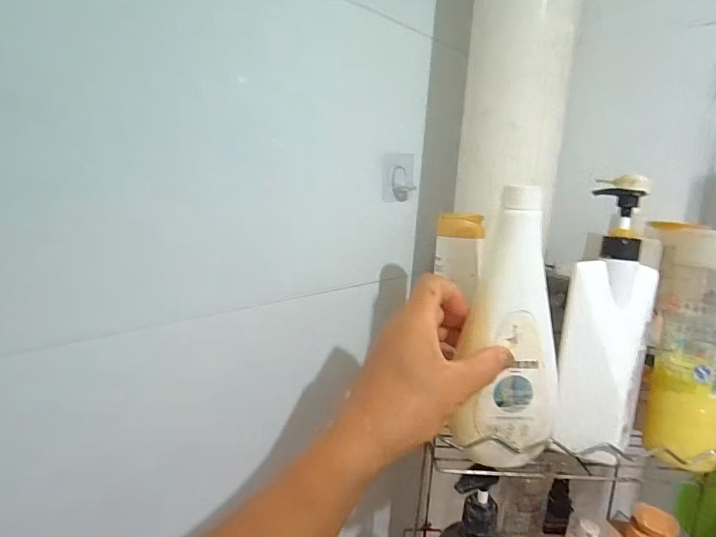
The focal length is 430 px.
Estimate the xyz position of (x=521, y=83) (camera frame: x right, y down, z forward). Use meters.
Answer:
(0.162, -0.183, 0.409)

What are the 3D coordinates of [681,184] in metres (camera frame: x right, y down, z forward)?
(0.421, -0.109, 0.523)

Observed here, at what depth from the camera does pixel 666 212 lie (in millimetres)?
537

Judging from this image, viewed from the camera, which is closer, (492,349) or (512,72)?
(492,349)

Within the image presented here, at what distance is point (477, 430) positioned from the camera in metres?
0.334

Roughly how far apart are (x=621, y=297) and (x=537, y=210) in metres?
0.114

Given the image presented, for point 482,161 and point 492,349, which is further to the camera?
point 482,161

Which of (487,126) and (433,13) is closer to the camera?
(487,126)

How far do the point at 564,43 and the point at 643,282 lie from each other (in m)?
0.244

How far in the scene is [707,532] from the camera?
2.020 ft

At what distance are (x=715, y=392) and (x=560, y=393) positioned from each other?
13.4 cm

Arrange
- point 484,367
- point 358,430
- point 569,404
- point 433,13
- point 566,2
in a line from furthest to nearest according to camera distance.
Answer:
point 433,13 → point 566,2 → point 569,404 → point 484,367 → point 358,430

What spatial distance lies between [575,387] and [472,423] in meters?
0.093

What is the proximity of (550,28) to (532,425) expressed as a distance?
373 millimetres

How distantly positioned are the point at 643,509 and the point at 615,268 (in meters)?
0.222

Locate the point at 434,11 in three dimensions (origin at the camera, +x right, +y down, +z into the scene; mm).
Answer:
(97, -318, 521)

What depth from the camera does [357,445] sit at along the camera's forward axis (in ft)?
0.878

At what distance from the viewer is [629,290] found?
0.343 m

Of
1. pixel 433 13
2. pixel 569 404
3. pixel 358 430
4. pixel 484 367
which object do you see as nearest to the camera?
pixel 358 430

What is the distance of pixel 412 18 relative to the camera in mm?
522

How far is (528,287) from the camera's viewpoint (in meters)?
0.318

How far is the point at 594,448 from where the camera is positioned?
1.102 ft

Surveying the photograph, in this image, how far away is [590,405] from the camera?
0.337m
